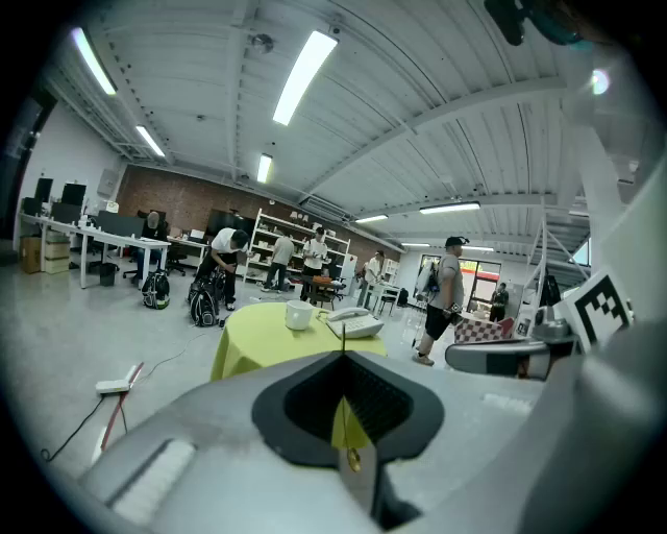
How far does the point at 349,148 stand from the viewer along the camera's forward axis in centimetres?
211.1

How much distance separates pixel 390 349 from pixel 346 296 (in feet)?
9.848

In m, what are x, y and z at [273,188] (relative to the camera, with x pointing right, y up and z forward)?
(-1.797, 2.339, 4.040)

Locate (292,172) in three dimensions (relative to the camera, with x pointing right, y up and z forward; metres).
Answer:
(-0.999, 2.210, 3.175)

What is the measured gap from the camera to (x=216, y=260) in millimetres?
1812

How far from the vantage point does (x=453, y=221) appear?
3.299 m

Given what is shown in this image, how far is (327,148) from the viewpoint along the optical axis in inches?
87.08

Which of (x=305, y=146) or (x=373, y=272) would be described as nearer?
(x=305, y=146)

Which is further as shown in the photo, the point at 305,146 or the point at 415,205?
the point at 415,205

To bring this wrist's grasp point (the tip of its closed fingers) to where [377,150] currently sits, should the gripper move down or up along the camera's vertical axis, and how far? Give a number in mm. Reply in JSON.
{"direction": "up", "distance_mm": 1708}

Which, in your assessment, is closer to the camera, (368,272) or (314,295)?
(314,295)

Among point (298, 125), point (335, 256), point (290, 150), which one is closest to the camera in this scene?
point (298, 125)

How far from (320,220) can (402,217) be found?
2.483 metres

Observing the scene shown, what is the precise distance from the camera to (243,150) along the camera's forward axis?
8.081ft

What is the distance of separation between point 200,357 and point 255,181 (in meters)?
4.487

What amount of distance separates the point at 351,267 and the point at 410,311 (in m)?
2.489

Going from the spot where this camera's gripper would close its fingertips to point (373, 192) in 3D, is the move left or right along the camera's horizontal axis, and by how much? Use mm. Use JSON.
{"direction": "right", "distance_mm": 833}

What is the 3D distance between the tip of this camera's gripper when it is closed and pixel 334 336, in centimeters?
51.3

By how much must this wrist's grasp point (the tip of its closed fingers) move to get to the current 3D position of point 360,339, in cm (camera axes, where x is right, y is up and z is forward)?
(8.5, -22.1, 47.5)

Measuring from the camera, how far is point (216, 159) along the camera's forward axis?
108.61 inches

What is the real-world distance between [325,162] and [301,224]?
2.001 m

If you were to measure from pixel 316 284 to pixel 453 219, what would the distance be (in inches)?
139.93

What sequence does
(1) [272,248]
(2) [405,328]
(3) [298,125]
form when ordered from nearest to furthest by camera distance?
(3) [298,125], (2) [405,328], (1) [272,248]

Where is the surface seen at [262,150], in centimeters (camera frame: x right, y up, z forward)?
(-143.4, 230.4, 244.7)

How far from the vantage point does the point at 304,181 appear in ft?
11.576

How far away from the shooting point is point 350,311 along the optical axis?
0.658 metres

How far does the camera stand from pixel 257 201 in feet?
13.149
